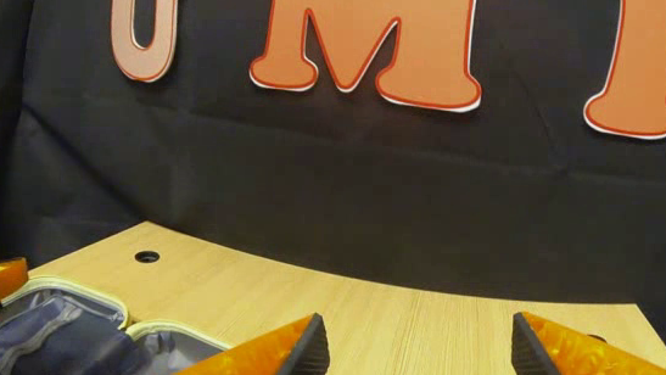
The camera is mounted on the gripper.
How far is it from the table at 412,356 over to the spot at pixel 615,65? [metres] Leave out the unit.
Answer:
0.546
What's the distance to the table at 412,356 from the camera position? [metres] Leave out the unit.
Answer:
0.503
What is the distance between the camera and the spot at pixel 578,46? [metres] Leave out the unit.
Answer:
0.411
Straight-line distance, the spot at pixel 385,256 to the spot at pixel 578,46? [metres] Leave out the unit.
Answer:
0.484
